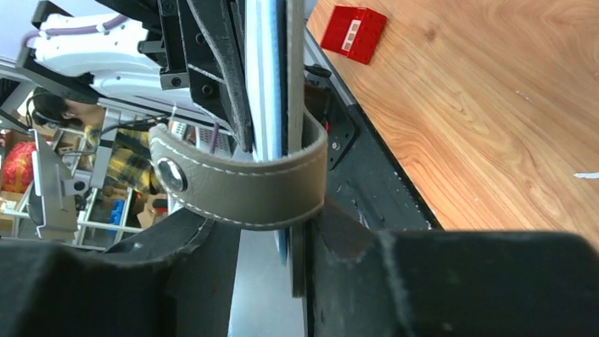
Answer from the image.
Prompt: Width of the red block at column 355, row 27 please.
Options: 30 cm | 6 cm | 64 cm | 14 cm
Response: 6 cm

Prompt: Work out whether the strap at column 255, row 195 or the red block at column 355, row 27 is the more distant one.
Options: the strap | the red block
Response: the red block

Prompt: Measure how far the red block at column 355, row 27 and the strap at column 255, row 195 are from each other.
Options: 24 cm | 78 cm | 43 cm
Response: 43 cm

